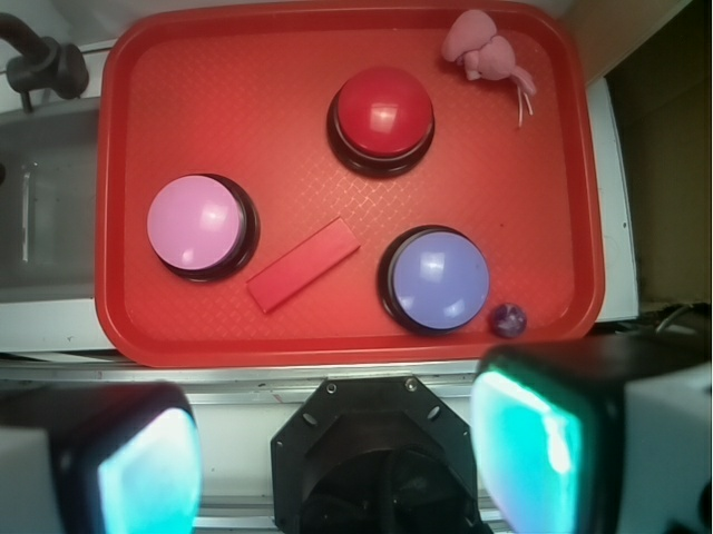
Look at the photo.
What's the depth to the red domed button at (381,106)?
About 272mm.
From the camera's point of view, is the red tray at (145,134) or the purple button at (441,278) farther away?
The red tray.
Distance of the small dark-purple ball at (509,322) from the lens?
About 278mm.
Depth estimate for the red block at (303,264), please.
About 291mm.
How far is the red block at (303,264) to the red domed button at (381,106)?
About 134mm.
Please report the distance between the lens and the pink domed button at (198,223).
About 269mm.
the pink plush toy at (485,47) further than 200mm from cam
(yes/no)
Yes.
